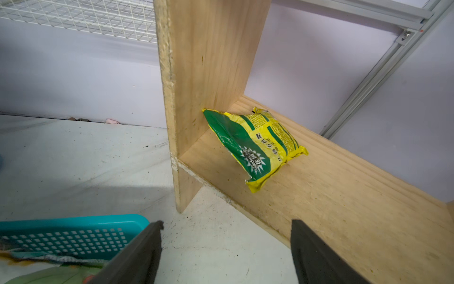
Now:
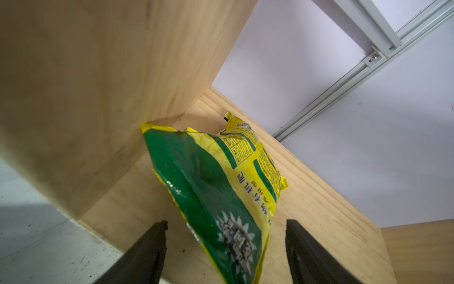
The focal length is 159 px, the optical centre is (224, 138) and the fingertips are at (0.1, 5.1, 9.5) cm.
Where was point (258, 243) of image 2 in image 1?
[266, 163]
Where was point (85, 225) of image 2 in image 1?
[181, 162]
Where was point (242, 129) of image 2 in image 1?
[261, 112]
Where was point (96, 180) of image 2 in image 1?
[186, 134]
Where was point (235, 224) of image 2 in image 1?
[251, 151]
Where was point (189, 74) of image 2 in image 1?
[222, 83]
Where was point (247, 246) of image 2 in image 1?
[257, 160]
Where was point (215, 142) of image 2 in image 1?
[240, 117]
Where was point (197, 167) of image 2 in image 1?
[229, 126]
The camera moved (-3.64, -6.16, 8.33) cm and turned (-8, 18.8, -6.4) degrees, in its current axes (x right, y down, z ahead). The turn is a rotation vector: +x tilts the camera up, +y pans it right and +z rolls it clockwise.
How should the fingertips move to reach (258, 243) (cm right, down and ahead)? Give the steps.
Match in image 1: (266, 163)
Lens distortion: small
Without the rotation = (266, 163) rotated by (8, -18.8, 6.4) degrees = (211, 142)
Disparity in y = 142 - 243 = -101 px
Pixels from centre = 142 - 138 = 4 px
Depth = (focal length * move down - pixels from centre * move ahead) / disparity = (159 * (-6.16) - 4 * 8.33) / (-101) = (-979.44 - 33.32) / (-101) = -1012.76 / (-101) = 10.0 cm
Right of the camera: about 2.1 cm
Down from the camera: about 6.1 cm
Offset = (right, down, depth) - fingertips = (2.1, 6.1, 10.0) - (0.1, 5.1, 9.5) = (2.0, 1.0, 0.5) cm
Between the fingers? maybe
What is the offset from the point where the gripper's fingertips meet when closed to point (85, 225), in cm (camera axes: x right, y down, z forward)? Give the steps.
Match in image 1: (181, 162)
Lens distortion: small
Without the rotation = (181, 162) rotated by (8, -18.8, 6.4) degrees = (116, 133)
Disparity in y = 133 - 225 = -92 px
Pixels from centre = 133 - 138 = -5 px
Depth = (focal length * move down - pixels from centre * move ahead) / disparity = (159 * (-6.16) - (-5) * 8.33) / (-92) = (-979.44 - (-41.65)) / (-92) = -937.79 / (-92) = 10.2 cm
Right of the camera: about -8.9 cm
Down from the camera: about 5.2 cm
Offset = (right, down, depth) - fingertips = (-8.9, 5.2, 10.2) - (0.1, 5.1, 9.5) = (-9.0, 0.1, 0.7) cm
Between the fingers? no
